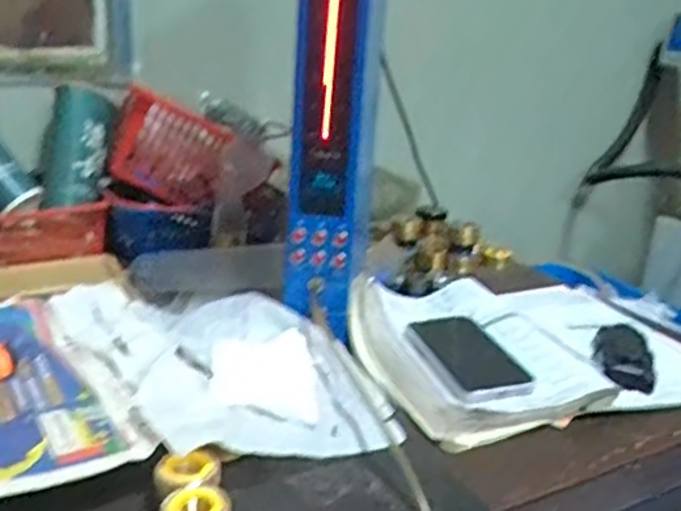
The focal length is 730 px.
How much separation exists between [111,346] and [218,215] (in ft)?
0.955

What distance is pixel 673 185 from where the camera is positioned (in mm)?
1298

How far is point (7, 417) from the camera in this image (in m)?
0.528

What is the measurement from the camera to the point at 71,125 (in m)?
0.862

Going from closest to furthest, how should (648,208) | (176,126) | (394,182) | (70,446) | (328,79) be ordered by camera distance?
(70,446), (328,79), (176,126), (394,182), (648,208)

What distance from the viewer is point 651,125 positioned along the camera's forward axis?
140.0 centimetres

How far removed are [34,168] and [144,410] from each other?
0.472m

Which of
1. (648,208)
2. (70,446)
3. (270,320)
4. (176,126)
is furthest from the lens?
(648,208)

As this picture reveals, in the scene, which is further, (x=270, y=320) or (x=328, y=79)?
(x=270, y=320)

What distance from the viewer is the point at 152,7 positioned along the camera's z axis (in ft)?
4.019

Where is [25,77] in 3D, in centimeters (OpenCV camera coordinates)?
(-37.9, -21.4, 85.6)

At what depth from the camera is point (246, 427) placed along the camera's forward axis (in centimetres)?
51.0

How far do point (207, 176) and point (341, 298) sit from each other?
0.294m

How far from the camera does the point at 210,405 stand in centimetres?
52.6

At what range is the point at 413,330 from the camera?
0.743m

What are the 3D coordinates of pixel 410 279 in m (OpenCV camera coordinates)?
(0.084, 0.029, 0.878)

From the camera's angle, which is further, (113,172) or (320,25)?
(113,172)

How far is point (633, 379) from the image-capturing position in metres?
0.668

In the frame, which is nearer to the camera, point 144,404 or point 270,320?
point 144,404

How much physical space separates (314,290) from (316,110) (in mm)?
170

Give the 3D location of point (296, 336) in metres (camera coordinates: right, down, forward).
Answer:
(-0.040, 0.073, 0.659)

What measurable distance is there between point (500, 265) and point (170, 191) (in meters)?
0.440

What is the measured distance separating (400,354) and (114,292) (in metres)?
0.282
